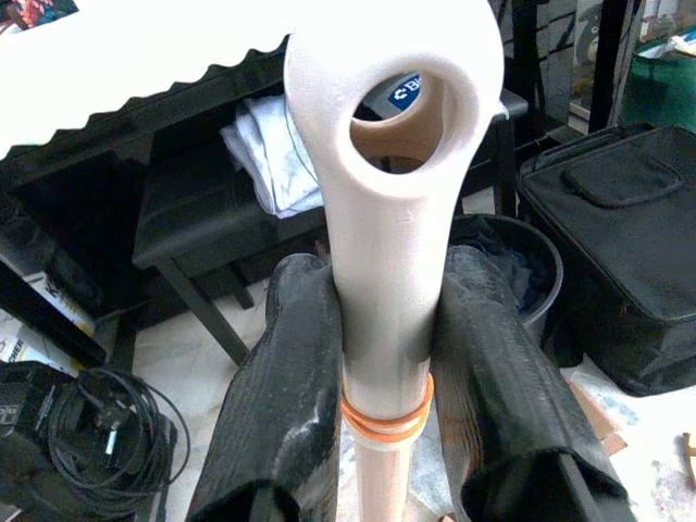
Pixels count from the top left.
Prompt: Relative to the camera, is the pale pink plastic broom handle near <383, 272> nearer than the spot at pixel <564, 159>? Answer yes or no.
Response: Yes.

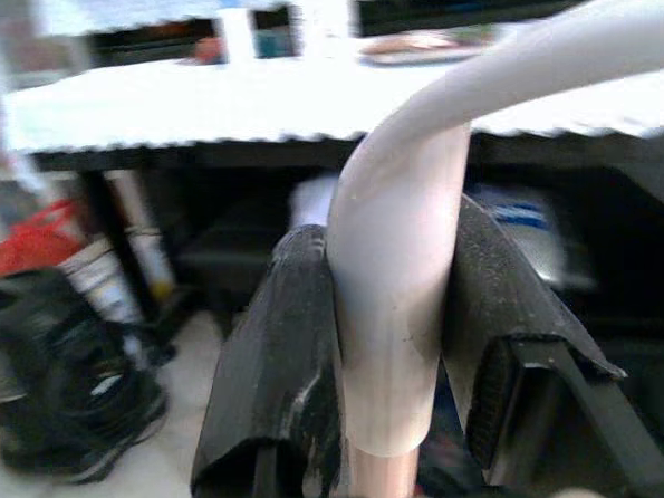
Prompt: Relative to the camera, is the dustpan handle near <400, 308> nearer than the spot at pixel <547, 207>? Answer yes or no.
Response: Yes.

